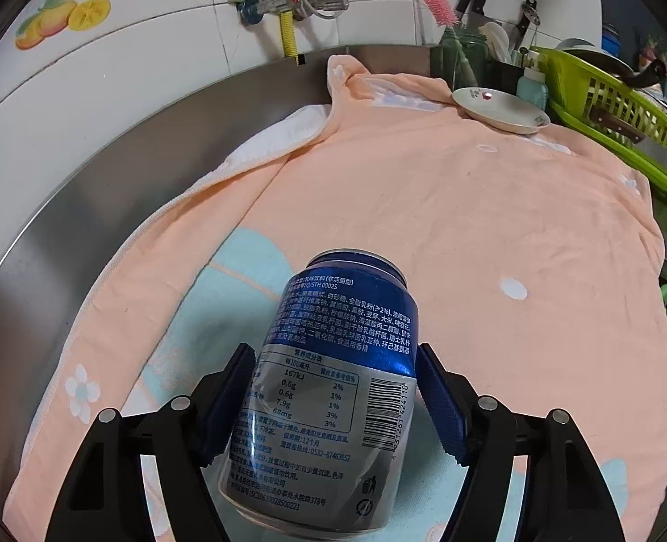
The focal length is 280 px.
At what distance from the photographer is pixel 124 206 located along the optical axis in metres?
0.186

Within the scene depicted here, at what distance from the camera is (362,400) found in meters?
0.082

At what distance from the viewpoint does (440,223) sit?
0.209m

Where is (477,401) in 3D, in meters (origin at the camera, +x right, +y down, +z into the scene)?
(0.045, 0.041, 0.071)

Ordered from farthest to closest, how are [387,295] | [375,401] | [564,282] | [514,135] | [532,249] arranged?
[514,135]
[532,249]
[564,282]
[387,295]
[375,401]

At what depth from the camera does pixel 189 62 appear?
0.202 meters

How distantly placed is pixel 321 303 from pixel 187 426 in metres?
0.063

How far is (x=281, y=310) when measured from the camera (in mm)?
107

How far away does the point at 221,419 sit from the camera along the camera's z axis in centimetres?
7.2

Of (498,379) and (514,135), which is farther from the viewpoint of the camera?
(514,135)

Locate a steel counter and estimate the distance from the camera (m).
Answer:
(122,202), 0.183 m

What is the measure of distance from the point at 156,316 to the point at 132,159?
0.458 feet

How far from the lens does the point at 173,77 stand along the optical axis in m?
0.195

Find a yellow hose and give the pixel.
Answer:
(287,31)

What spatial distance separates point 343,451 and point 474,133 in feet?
1.323

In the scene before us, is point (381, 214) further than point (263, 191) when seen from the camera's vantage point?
No

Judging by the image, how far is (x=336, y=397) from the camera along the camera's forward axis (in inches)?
3.20

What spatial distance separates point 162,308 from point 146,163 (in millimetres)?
133

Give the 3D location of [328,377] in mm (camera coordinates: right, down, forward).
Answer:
(-2, 35, 85)

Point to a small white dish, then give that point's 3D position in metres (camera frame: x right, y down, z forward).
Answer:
(502, 109), at (0.312, -0.302, 0.374)

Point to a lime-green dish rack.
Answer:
(608, 99)

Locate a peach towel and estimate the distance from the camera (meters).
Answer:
(466, 202), 0.222 meters
